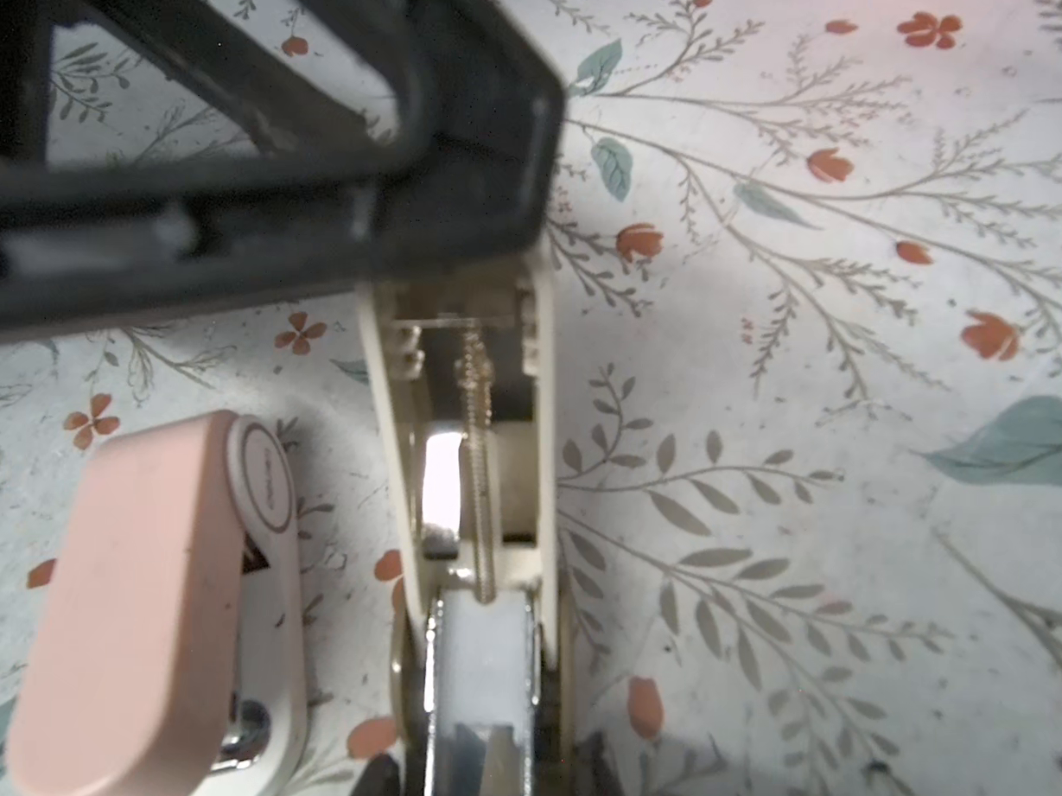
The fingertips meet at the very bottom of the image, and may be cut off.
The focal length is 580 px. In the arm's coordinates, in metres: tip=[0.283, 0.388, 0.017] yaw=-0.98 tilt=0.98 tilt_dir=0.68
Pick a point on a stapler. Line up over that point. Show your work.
Stapler: at (141, 616)
Going straight down, the gripper lands at: (482, 789)
Offset right in the image ≈ -0.045 m
Offset up in the image ≈ 0.021 m
Image right, in the arm's axes = (cos(yaw), sin(yaw)) = (cos(-0.98), sin(-0.98)) = (0.557, -0.830)
Image up, in the arm's axes = (-sin(yaw), cos(yaw)) = (0.830, 0.557)
Move = offset right * image right + offset up * image up = -0.045 * (0.557, -0.830) + 0.021 * (0.830, 0.557) = (-0.008, 0.049) m
Target = tip + move = (0.283, 0.388) + (-0.008, 0.049) = (0.275, 0.437) m
Distance to move = sqrt((-0.008)^2 + 0.049^2) = 0.050 m
Lined up already (within 0.02 m)? 0.050 >= 0.02, so no
